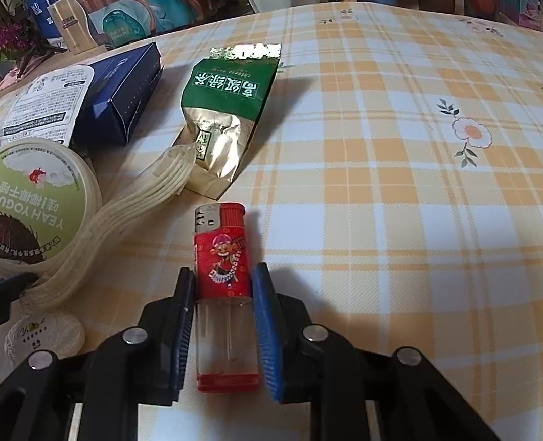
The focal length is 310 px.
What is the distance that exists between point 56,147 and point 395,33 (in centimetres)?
33.8

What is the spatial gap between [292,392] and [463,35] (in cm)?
39.5

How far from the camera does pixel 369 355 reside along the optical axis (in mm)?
81

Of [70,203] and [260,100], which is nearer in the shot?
[70,203]

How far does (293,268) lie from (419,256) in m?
0.058

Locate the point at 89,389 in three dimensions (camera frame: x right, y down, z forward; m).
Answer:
(-0.039, 0.039, 0.053)

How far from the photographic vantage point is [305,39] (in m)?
0.290

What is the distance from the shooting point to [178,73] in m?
0.287

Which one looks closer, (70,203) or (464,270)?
(464,270)

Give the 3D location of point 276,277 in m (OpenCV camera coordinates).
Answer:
(0.003, 0.025, 0.135)

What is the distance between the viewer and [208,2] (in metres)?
0.437

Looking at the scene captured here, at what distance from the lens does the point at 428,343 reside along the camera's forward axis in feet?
0.347

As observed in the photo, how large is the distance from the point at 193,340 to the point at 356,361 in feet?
0.245

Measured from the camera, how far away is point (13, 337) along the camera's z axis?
0.359 feet

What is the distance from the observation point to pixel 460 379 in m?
0.094

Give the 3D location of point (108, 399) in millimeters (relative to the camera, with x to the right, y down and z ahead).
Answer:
(-33, 40, 53)

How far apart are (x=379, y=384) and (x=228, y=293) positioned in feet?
0.229

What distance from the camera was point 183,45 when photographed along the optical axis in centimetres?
34.3

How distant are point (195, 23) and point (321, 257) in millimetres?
456

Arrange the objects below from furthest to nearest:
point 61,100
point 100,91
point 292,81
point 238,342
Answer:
point 292,81 > point 100,91 > point 61,100 > point 238,342

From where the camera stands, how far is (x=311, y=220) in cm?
15.1

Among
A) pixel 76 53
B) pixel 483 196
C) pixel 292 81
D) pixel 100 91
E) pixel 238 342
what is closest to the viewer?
pixel 238 342

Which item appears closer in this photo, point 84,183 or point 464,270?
point 464,270
